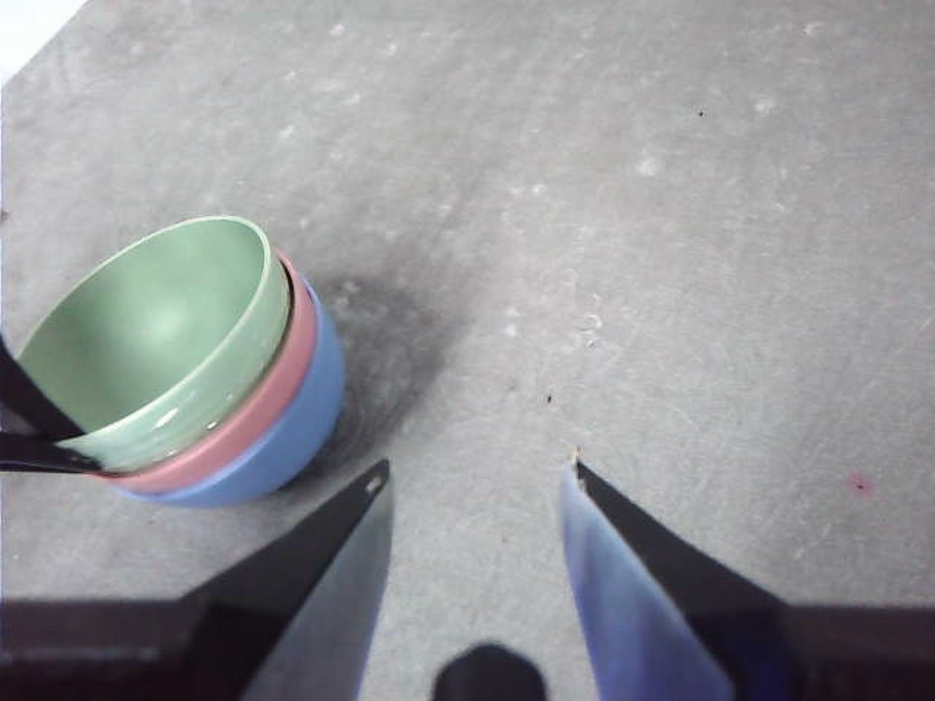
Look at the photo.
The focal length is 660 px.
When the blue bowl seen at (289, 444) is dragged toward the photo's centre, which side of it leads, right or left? right
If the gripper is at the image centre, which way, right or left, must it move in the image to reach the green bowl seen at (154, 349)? left
